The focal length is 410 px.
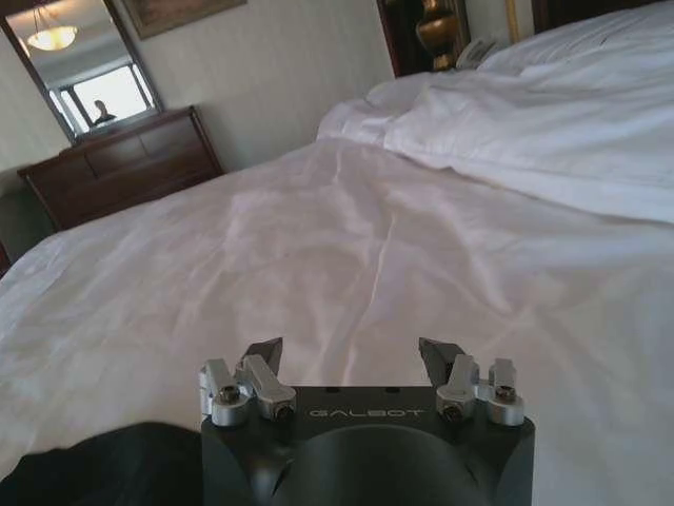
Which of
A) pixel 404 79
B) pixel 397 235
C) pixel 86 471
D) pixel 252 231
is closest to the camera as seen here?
pixel 86 471

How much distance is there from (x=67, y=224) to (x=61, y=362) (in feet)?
8.64

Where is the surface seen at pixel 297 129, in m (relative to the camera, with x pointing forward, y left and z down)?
(3.349, 0.280, -1.035)

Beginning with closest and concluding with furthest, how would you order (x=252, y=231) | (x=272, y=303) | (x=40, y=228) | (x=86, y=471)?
(x=86, y=471)
(x=272, y=303)
(x=252, y=231)
(x=40, y=228)

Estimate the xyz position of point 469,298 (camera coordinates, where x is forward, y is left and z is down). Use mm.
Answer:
(393, -131, 40)

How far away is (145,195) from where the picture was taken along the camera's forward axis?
2791mm

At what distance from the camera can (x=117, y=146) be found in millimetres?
2649

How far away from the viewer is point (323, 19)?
10.240ft

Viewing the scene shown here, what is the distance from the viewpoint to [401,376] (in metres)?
0.33

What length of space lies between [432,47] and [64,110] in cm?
251.8

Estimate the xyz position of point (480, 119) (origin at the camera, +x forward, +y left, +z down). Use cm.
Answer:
(61.0, -22.1, -20.4)

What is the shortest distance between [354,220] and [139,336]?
1.099 ft

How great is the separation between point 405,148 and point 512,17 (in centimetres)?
151.4

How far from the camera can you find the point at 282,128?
3.32 meters

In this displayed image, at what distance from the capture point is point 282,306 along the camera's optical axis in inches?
18.89

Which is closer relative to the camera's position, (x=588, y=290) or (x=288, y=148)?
(x=588, y=290)

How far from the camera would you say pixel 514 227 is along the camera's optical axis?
1.516 ft

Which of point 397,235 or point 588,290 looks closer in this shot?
point 588,290

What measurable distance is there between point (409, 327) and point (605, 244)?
202 mm

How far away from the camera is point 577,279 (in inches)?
13.88

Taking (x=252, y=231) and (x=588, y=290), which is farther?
(x=252, y=231)

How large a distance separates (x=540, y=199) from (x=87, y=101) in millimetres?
3278

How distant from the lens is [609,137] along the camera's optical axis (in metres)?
0.43
